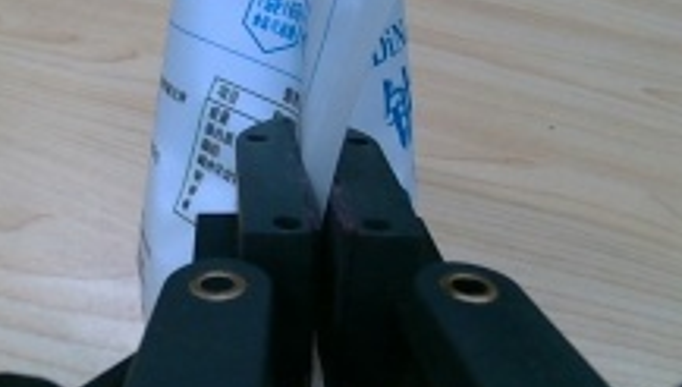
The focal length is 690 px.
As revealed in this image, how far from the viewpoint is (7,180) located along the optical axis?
25.5cm

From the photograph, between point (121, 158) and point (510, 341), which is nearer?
point (510, 341)

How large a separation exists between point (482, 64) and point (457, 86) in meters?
0.020

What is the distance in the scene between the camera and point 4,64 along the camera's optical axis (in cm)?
29.7

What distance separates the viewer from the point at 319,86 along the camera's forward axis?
9.3cm

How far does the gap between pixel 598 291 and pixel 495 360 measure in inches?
7.78

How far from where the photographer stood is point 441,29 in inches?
13.12

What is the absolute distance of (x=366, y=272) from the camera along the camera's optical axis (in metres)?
0.080

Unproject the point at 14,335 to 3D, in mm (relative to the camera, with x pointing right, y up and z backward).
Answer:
(-108, -47, -216)

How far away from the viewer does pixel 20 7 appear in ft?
1.066

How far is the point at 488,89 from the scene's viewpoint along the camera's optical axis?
0.308 m

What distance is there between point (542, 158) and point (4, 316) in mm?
210

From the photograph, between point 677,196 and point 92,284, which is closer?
point 92,284

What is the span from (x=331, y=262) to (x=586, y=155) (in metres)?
0.227

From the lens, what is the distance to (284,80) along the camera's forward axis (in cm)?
12.6

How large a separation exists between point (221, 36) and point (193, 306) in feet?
0.233

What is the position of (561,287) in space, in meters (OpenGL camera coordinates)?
(0.073, -0.032, -0.247)

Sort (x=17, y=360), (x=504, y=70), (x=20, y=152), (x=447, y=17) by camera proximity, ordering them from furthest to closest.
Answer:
1. (x=447, y=17)
2. (x=504, y=70)
3. (x=20, y=152)
4. (x=17, y=360)

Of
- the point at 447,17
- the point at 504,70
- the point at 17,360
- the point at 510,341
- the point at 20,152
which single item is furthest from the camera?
the point at 447,17

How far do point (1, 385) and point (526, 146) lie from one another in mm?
256

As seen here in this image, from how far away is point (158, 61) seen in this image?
0.306 metres

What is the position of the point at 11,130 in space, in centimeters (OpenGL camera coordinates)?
(-13.9, 2.6, -27.1)

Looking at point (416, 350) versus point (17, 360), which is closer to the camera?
point (416, 350)
